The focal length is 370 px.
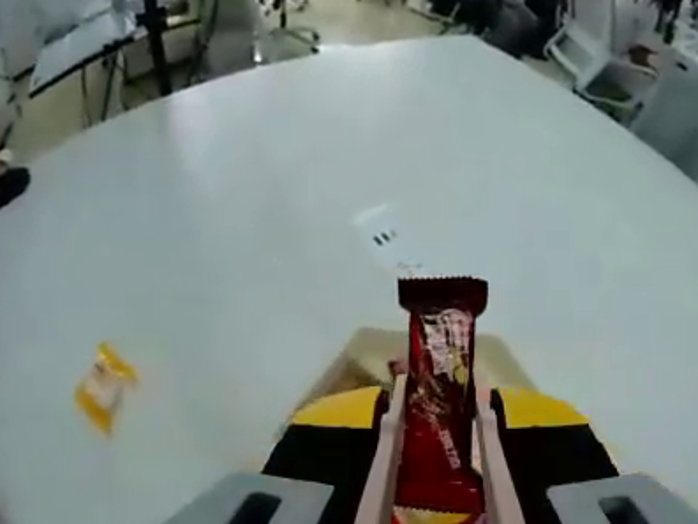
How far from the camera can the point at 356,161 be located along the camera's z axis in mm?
474

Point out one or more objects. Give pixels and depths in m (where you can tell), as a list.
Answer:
- red snack packet [441, 380]: 0.127 m
- yellow packet [103, 385]
- beige container [369, 353]: 0.299 m
- white label [381, 232]: 0.401 m

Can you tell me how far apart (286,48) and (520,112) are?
85.44 inches

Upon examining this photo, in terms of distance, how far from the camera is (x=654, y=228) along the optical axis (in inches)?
15.82

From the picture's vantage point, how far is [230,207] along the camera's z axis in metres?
0.424

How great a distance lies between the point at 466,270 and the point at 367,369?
0.151 meters

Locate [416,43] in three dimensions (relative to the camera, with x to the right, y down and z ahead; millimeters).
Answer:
(137, -507, 750)

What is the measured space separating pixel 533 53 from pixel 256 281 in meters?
2.357

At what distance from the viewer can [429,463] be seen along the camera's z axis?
116 mm

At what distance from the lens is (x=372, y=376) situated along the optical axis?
296 mm

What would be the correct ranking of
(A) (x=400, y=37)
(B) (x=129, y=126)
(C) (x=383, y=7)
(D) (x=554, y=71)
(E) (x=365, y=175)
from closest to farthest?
(E) (x=365, y=175)
(B) (x=129, y=126)
(D) (x=554, y=71)
(A) (x=400, y=37)
(C) (x=383, y=7)

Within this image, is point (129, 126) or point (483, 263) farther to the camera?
point (129, 126)

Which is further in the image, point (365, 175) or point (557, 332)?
point (365, 175)

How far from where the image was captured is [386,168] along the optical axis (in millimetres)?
466

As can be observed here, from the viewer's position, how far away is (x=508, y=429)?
78mm

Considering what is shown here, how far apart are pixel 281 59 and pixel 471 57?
1.798 meters

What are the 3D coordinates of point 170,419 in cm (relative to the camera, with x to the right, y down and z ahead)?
(-16.2, 13.7, 27.8)

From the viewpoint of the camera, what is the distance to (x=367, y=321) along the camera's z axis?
0.337 metres
